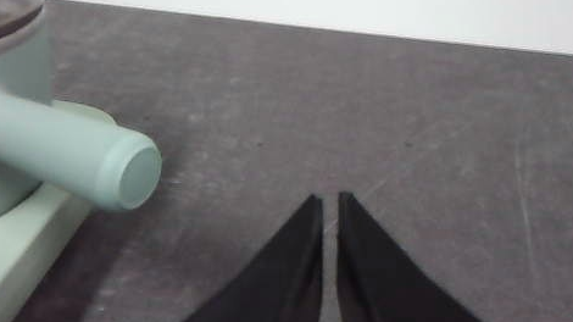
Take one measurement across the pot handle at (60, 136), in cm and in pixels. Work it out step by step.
True size: about 2.8 cm
Endpoints: (46, 180), (69, 112)
Size in pixels = sqrt((69 - 46)^2 + (180 - 112)^2) = 72 px
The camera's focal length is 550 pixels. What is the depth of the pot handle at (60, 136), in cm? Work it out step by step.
Depth = focal length * true size / size in pixels = 550 * 2.8 / 72 = 21.4 cm
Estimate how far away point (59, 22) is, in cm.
64.8
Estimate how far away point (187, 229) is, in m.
0.346
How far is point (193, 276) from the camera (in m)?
0.311
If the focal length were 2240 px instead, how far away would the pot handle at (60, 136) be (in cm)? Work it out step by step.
Depth = focal length * true size / size in pixels = 2240 * 2.8 / 72 = 87.1 cm
